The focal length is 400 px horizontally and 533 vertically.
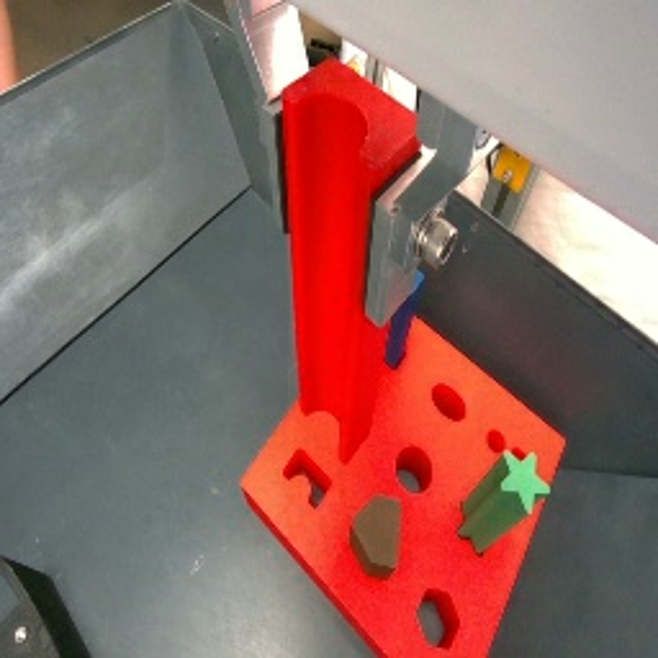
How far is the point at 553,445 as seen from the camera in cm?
39.4

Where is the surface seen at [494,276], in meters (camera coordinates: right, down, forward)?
(0.175, -0.040, 0.404)

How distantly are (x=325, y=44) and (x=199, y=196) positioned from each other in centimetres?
35.5

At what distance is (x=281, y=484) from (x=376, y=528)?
103 mm

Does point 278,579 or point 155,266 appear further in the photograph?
point 155,266

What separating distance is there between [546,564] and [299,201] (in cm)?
37.0

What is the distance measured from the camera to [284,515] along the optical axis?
36.2 cm

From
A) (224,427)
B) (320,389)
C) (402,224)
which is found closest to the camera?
(402,224)

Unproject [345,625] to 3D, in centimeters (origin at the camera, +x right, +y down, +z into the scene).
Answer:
(2.2, 20.7, 37.0)

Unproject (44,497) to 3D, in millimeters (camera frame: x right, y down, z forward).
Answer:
(-287, 131, 412)

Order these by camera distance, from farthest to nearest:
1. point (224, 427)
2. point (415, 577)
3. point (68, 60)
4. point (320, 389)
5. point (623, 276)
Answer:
point (623, 276)
point (68, 60)
point (224, 427)
point (415, 577)
point (320, 389)

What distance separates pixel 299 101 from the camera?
127 mm

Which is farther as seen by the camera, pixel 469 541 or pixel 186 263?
pixel 186 263

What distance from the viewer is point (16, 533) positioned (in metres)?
0.396

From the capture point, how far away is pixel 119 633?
0.363 meters

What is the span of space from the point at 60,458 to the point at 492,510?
0.430 m

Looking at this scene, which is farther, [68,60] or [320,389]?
[68,60]

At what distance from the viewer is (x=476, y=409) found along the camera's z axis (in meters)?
0.411

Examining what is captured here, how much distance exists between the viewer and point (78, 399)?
18.05 inches

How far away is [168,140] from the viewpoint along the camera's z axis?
545mm

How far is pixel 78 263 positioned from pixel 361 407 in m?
0.437

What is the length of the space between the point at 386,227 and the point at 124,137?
515 millimetres

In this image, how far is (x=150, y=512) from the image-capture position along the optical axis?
0.408 meters
